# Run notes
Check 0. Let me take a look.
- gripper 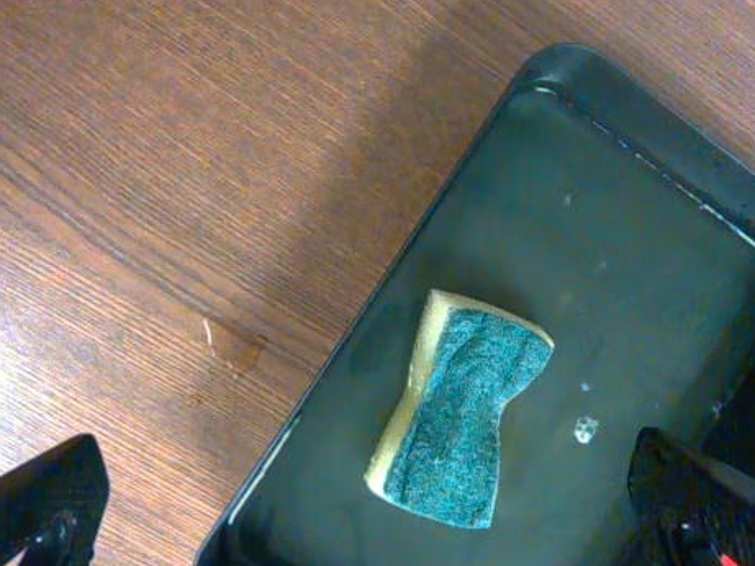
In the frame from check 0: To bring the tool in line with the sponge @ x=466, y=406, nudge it right.
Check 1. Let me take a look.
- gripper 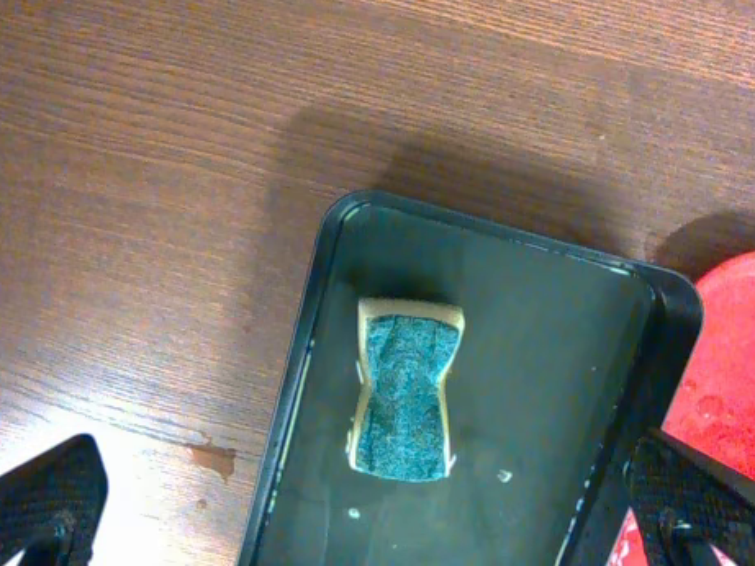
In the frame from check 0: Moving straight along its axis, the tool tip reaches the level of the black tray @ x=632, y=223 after 167 mm.
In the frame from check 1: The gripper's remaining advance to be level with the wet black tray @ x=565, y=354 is 174 mm.
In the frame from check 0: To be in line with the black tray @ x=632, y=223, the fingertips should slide 125 mm right.
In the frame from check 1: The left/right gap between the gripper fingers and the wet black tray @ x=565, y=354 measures 107 mm right.
